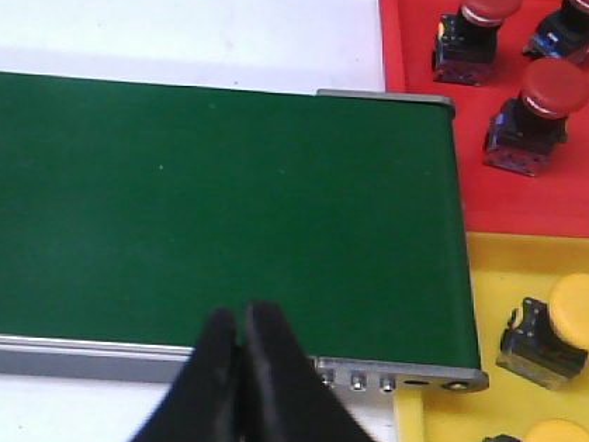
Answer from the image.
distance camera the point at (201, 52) 47.8 centimeters
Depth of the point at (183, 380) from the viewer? 8.9 centimeters
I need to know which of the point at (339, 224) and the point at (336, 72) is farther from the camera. the point at (336, 72)
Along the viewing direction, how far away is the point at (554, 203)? 44.9 centimeters
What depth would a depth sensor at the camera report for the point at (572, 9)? 44.9 centimeters
